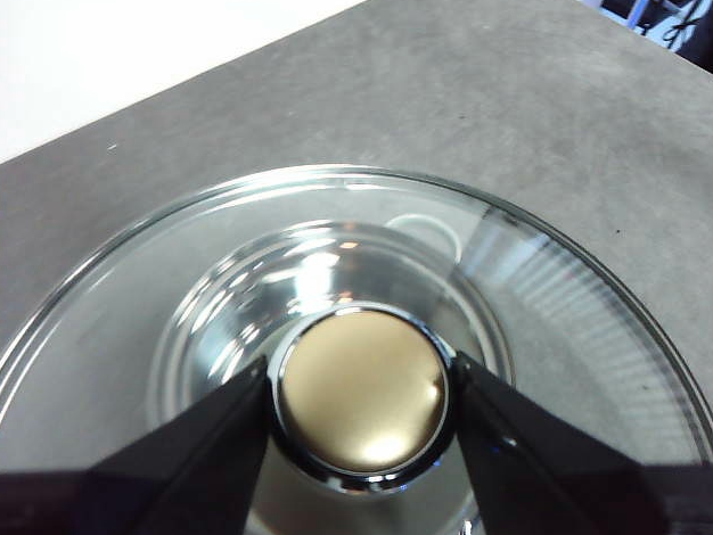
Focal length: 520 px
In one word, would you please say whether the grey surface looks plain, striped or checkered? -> Plain
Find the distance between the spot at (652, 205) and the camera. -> approximately 62.6 cm
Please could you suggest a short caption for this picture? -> Gripper grasping a glass lid's knob
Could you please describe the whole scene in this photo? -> Two dark gripper fingers hold a round, shiny knob with a gold-toned top, in front of a large transparent disc with a metallic rim. Below it is a matte grey surface, with a bright white area at the upper left. A little of the cluttered background shows at the upper right corner.
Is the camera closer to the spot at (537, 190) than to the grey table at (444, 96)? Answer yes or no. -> yes
